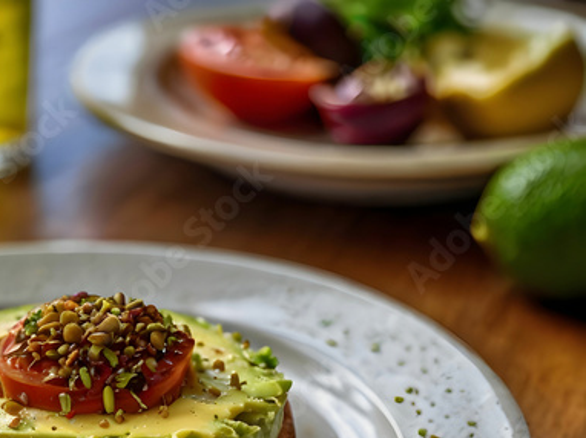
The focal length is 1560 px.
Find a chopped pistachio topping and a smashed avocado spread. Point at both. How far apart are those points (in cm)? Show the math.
Chopped pistachio topping: at (95, 343), depth ≈ 38.1 cm
Smashed avocado spread: at (102, 435), depth ≈ 37.2 cm
Offset across the image ≈ 2.2 cm
Depth offset = 38.1 - 37.2 = 0.9 cm
Distance = √(offset across the image² + depth offset²) = √(2.2² + 0.9²) = 2.4 cm
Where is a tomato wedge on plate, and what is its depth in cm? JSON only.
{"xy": [253, 71], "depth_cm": 61.4}
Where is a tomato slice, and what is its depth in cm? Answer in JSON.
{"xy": [100, 372], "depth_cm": 38.0}
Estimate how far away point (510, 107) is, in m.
0.580
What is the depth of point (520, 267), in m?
0.501
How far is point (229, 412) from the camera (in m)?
0.379
